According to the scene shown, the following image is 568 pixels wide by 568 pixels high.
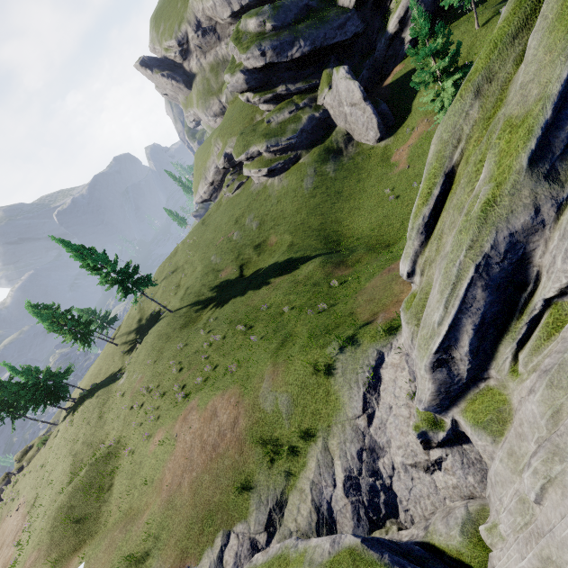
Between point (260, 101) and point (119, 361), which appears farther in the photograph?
point (119, 361)

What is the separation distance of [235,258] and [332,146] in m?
19.8

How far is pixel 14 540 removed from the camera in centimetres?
3105

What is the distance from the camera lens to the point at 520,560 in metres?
6.23

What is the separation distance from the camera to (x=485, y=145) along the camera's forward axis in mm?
6348

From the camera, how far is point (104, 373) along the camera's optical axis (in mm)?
45594

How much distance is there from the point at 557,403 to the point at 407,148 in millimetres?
31029

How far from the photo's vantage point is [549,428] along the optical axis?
5.74 meters

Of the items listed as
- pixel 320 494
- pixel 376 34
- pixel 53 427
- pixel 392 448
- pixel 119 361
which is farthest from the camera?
pixel 53 427

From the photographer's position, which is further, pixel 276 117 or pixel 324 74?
pixel 276 117

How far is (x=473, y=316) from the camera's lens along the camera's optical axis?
22.5ft

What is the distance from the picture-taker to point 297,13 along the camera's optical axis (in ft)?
113

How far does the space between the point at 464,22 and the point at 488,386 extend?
126ft

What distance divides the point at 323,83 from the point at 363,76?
16.3 ft

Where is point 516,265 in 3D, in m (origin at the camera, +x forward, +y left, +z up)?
(6.15, -4.95, 0.40)

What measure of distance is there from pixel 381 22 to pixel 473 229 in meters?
41.2

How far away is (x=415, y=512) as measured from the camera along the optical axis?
36.1 feet

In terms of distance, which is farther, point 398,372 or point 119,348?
point 119,348

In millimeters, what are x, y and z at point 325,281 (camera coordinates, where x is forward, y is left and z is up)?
(24711, -3532, 231)

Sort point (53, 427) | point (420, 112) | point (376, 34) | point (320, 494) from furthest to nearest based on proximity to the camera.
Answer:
point (53, 427)
point (376, 34)
point (420, 112)
point (320, 494)

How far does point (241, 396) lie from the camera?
17495 millimetres

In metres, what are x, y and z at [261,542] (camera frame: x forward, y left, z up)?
(13.09, 1.03, -11.69)

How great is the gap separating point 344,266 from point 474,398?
59.2ft
